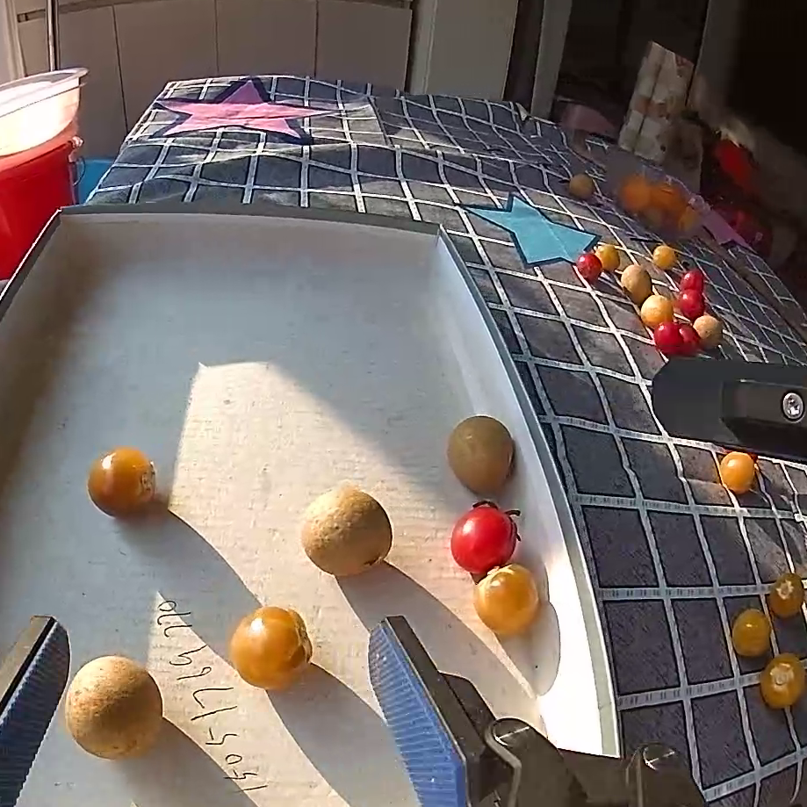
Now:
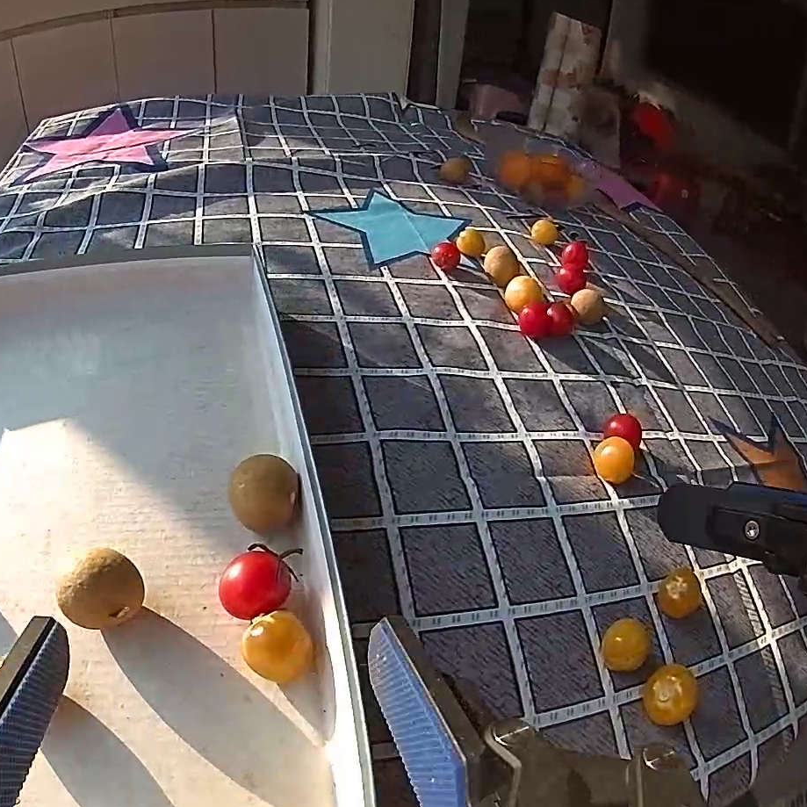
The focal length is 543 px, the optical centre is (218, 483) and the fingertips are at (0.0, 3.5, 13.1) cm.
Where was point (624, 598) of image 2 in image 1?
[745, 594]
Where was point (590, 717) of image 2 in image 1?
[725, 694]
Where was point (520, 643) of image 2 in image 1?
[675, 621]
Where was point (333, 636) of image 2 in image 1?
[563, 594]
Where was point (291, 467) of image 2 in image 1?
[508, 433]
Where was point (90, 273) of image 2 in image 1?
[271, 225]
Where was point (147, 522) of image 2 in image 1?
[366, 472]
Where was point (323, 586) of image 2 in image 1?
[551, 547]
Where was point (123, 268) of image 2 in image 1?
[305, 225]
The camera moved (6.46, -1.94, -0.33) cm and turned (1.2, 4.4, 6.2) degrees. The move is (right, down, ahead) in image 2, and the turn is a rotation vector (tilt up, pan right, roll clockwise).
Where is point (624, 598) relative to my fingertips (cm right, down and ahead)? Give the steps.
In image 1: (745, 594)
Lens distortion: too large to triangulate
Estimated depth ≈ 17.5 cm
Right of the camera ≈ 16.8 cm
Down from the camera ≈ 4.8 cm
From the fingertips = (right, down, depth) - fingertips = (16.8, 4.8, 17.5) - (0.0, 3.5, 13.1) = (16.8, 1.3, 4.4) cm
Would the fingertips close on that exact spot? no
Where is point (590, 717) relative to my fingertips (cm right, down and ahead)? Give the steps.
In image 1: (725, 694)
Lens distortion: too large to triangulate
Estimated depth ≈ 14.8 cm
Right of the camera ≈ 13.4 cm
Down from the camera ≈ 8.4 cm
From the fingertips = (right, down, depth) - fingertips = (13.4, 8.4, 14.8) - (0.0, 3.5, 13.1) = (13.4, 4.9, 1.7) cm
Would the fingertips close on that exact spot? no
